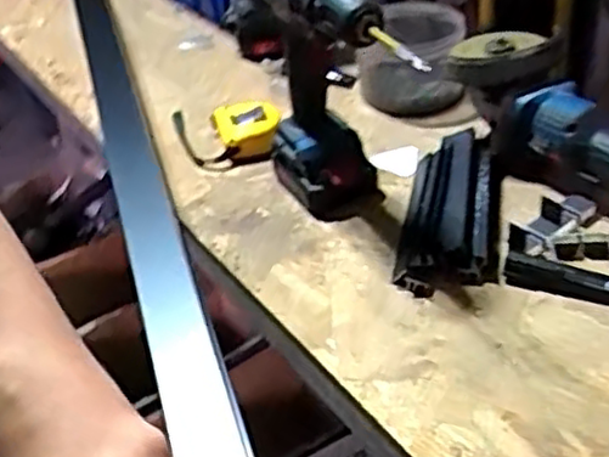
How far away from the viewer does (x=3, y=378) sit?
1.102 feet

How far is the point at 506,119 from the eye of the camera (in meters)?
0.750

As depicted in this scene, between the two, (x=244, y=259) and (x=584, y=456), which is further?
(x=244, y=259)

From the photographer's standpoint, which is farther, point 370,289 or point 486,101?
point 486,101

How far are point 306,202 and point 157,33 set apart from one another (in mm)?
514

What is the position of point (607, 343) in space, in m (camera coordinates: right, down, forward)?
(0.219, 0.082, 0.563)

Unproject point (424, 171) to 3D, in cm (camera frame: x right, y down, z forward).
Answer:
(11.7, -5.4, 78.1)

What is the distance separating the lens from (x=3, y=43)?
116.5 centimetres

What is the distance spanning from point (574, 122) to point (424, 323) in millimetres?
229

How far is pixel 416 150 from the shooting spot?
789 millimetres

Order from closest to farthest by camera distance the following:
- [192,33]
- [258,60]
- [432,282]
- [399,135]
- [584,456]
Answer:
[584,456] < [432,282] < [399,135] < [258,60] < [192,33]

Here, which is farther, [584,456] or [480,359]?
[480,359]

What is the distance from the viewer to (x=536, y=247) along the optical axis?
65.0 centimetres

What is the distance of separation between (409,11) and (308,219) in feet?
1.008

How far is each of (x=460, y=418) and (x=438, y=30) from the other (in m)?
0.512

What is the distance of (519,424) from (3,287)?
1.069ft

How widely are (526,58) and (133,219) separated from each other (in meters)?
0.365

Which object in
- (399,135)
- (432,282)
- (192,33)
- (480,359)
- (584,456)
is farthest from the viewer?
(192,33)

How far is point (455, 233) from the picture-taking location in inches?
25.05

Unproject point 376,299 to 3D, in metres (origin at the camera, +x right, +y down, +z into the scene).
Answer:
(0.057, 0.056, 0.634)

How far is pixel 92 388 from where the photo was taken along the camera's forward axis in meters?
0.355

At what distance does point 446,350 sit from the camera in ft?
1.896

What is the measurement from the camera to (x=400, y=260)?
0.652 meters
